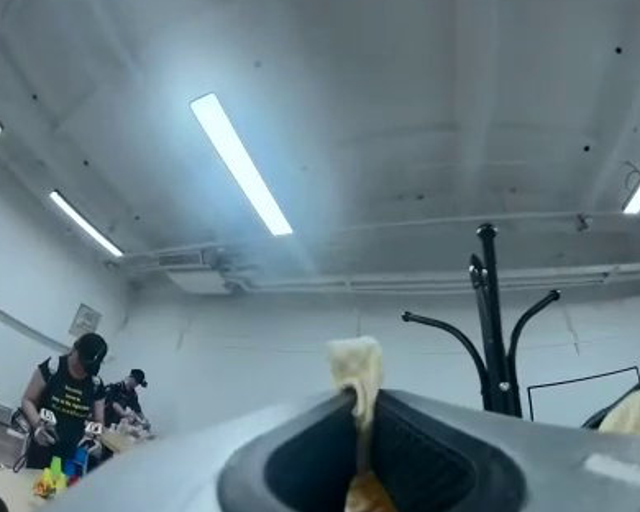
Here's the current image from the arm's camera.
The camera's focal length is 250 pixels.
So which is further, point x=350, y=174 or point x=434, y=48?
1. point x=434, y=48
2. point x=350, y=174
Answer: 2.
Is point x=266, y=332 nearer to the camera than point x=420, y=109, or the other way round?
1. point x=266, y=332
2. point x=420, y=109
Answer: 2.
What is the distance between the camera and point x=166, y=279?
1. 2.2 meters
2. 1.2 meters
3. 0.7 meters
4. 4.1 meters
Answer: 4.
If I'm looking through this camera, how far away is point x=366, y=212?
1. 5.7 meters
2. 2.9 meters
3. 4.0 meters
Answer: 2.
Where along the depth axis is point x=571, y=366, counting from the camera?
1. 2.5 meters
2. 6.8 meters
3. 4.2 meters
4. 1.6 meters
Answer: 4.
